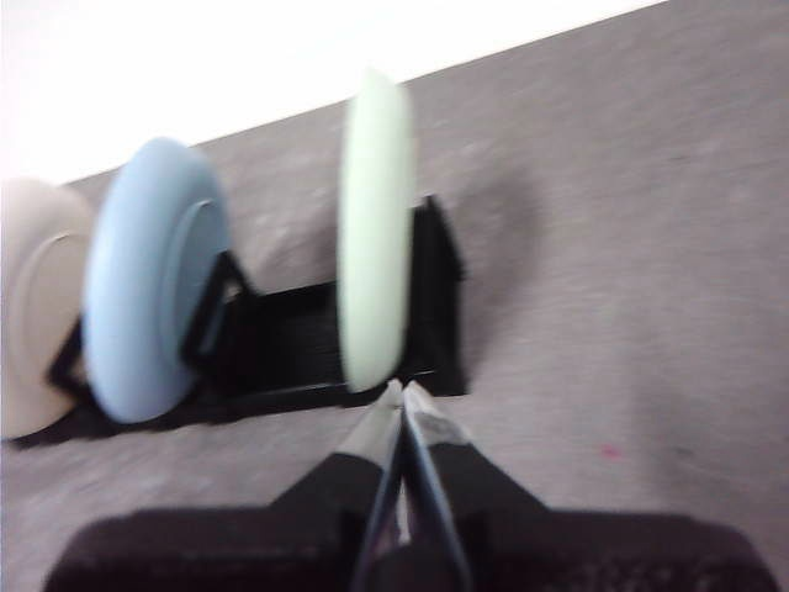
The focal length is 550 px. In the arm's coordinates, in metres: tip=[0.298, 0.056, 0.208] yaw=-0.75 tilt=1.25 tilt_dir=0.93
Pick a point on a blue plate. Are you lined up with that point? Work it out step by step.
Blue plate: at (160, 237)
Going straight down, the gripper lands: below the picture
Error right in the picture: about -0.156 m
Error up in the picture: about 0.178 m
Picture right, in the arm's axes = (cos(yaw), sin(yaw)) = (cos(-0.75), sin(-0.75)) = (0.732, -0.682)
Picture up, in the arm's axes = (-sin(yaw), cos(yaw)) = (0.682, 0.732)
Move = error right * picture right + error up * picture up = -0.156 * (0.732, -0.682) + 0.178 * (0.682, 0.732) = (0.007, 0.237) m
Target = tip + move = (0.298, 0.056) + (0.007, 0.237) = (0.305, 0.293) m
Length of the move = sqrt(0.007^2 + 0.237^2) = 0.237 m
Lined up (within 0.02 m)? 0.237 >= 0.02, so no
